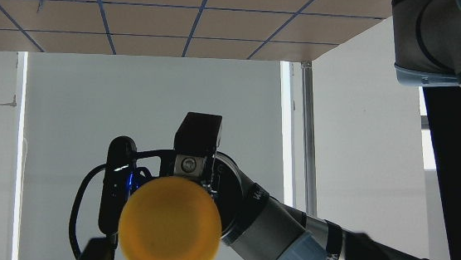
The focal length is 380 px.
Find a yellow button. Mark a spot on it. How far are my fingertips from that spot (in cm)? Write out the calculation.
Where the fingertips would meet: pixel (226, 246), depth ~ 16.0 cm
Yellow button: pixel (171, 225), depth ~ 15.8 cm
Forward = object depth - fingertip depth = 15.8 - 16.0 = -0.2 cm
Right of the fingertips ~ -2.3 cm
Down from the fingertips ~ -0.9 cm
Distance = sqrt(forward**2 + right**2 + down**2) = sqrt((-0.2)**2 + (-2.3)**2 + (-0.9)**2) = 2.5 cm
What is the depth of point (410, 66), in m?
0.569
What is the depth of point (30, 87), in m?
2.332
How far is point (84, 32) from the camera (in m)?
1.108
